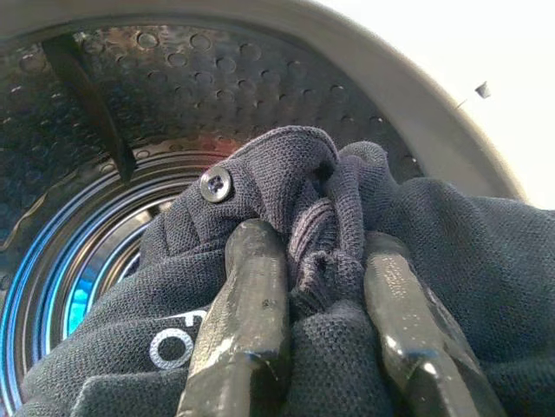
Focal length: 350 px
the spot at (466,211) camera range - 9.9cm.
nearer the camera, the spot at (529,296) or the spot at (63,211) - The spot at (529,296).
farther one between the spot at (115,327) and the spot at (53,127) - The spot at (53,127).
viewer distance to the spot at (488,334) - 8.7cm.
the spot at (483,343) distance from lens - 8.7cm.
